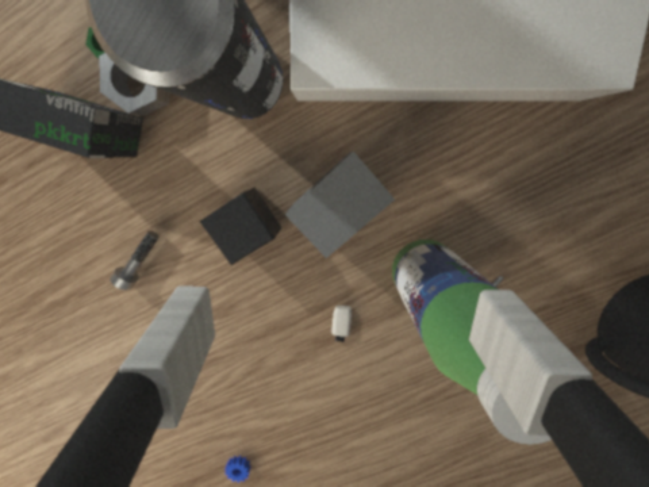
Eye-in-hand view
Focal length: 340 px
At what distance from the camera does the box at pixel (61, 121) appear, in metres?
approximately 0.201 m
At what distance from the camera does the bottle at pixel (449, 322) appear, in metres?
approximately 0.164 m
At what distance from the camera does the can at pixel (192, 50) appear, in metres?
approximately 0.119 m
At what distance from the camera does the nut at pixel (121, 91) appear, in metres?
approximately 0.235 m
